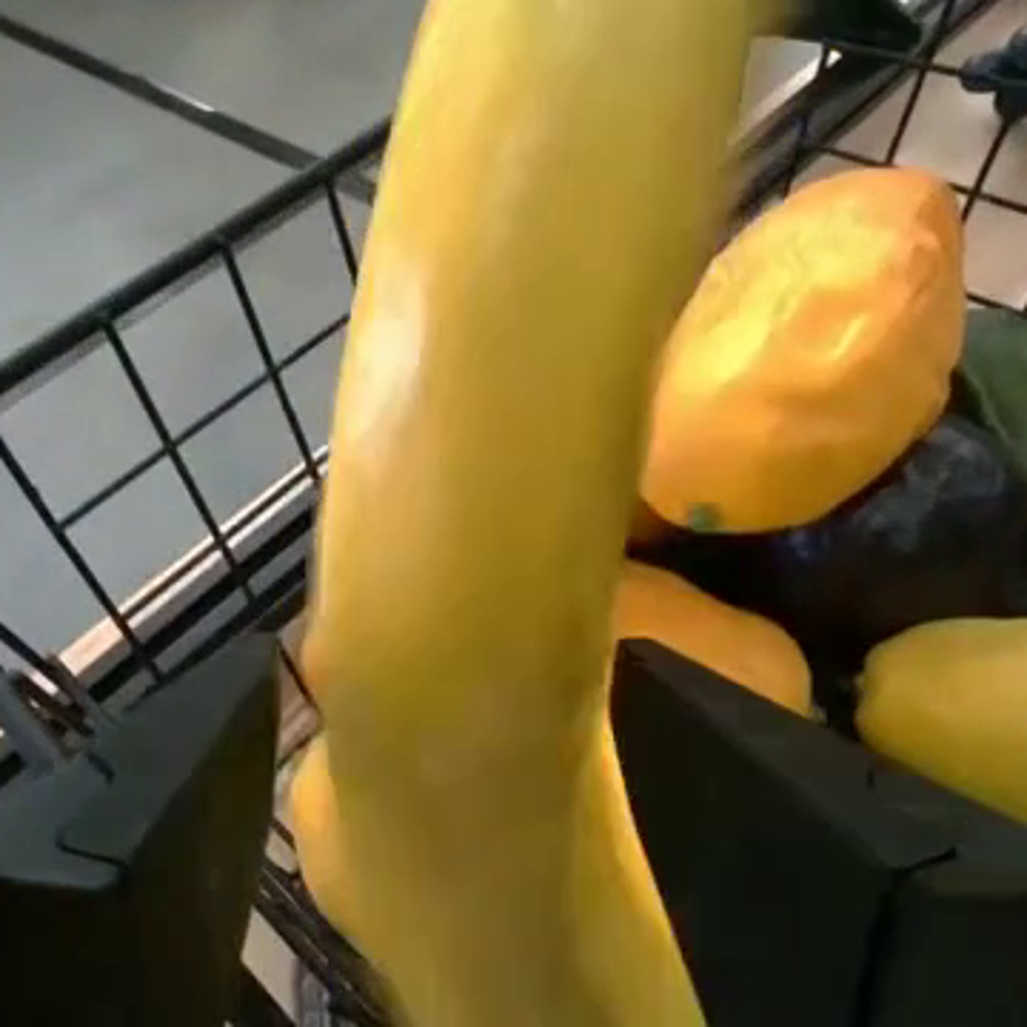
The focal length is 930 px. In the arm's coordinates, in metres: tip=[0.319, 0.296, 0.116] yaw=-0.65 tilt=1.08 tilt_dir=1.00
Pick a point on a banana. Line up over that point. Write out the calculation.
Banana: pixel (503, 489)
Spot straight below the gripper: (465, 682)
Error right in the picture ≈ 0.006 m
Error up in the picture ≈ 0.002 m
Picture right, in the arm's axes = (cos(yaw), sin(yaw)) = (cos(-0.65), sin(-0.65)) = (0.796, -0.605)
Picture up, in the arm's axes = (-sin(yaw), cos(yaw)) = (0.605, 0.796)
Move = error right × picture right + error up × picture up = 0.006 × (0.796, -0.605) + 0.002 × (0.605, 0.796) = (0.006, -0.002) m
New position = tip + move = (0.319, 0.296) + (0.006, -0.002) = (0.325, 0.294) m
Length of the move = √(0.006² + (-0.002)²) = 0.006 m
Lined up already (within 0.02 m)? 0.006 < 0.02, so yes
